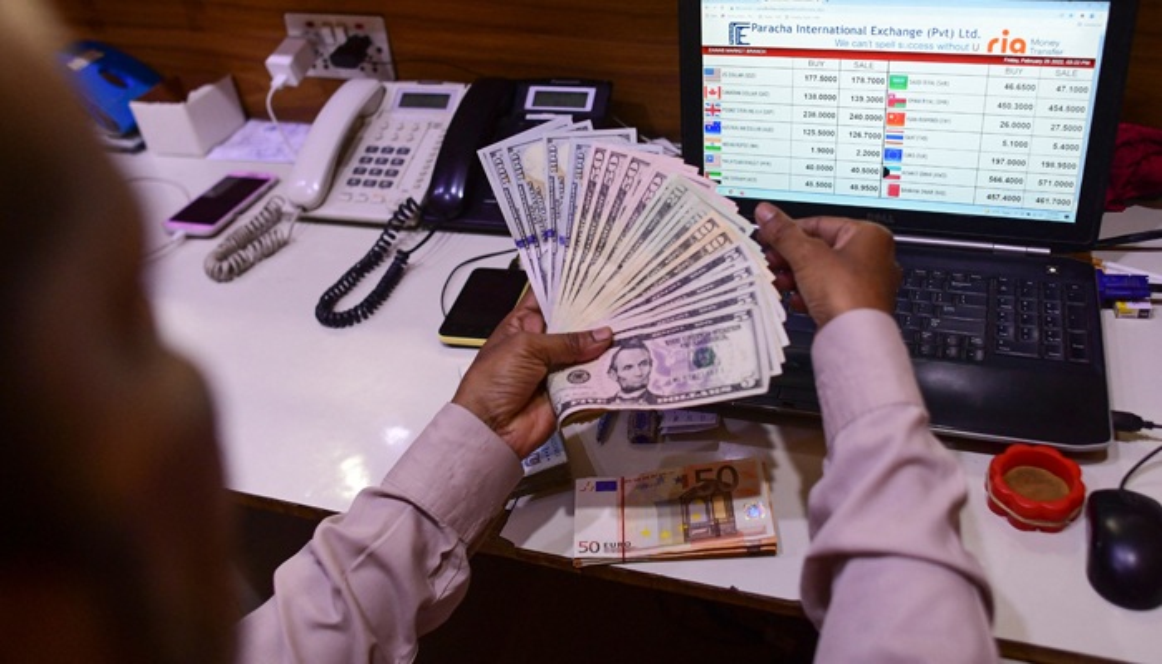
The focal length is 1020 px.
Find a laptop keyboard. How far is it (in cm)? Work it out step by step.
Location: (988, 317)
Edge pixels: (792, 311), (1088, 324)
Size in pixels = sqrt((1088 - 792)^2 + (324 - 311)^2) = 296 px
True size ≈ 22.3 cm
Depth = focal length * true size / size in pixels = 1020 * 22.3 / 296 = 76.8 cm
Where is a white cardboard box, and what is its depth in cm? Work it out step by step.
Location: (188, 115)
Edge pixels: (138, 125), (241, 107)
Size in pixels = sqrt((241 - 138)^2 + (125 - 107)^2) = 105 px
True size ≈ 12.3 cm
Depth = focal length * true size / size in pixels = 1020 * 12.3 / 105 = 119.5 cm
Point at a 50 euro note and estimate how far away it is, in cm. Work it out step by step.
Location: (674, 515)
Edge pixels: (573, 525), (769, 505)
Size in pixels = sqrt((769 - 573)^2 + (525 - 505)^2) = 197 px
True size ≈ 13.8 cm
Depth = focal length * true size / size in pixels = 1020 * 13.8 / 197 = 71.5 cm
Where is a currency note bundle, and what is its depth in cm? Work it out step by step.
Location: (638, 271)
Edge pixels: (522, 135), (744, 394)
Size in pixels = sqrt((744 - 522)^2 + (394 - 135)^2) = 341 px
True size ≈ 25.2 cm
Depth = focal length * true size / size in pixels = 1020 * 25.2 / 341 = 75.4 cm
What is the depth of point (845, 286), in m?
0.659
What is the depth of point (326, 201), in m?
1.067
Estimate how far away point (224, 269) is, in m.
1.002
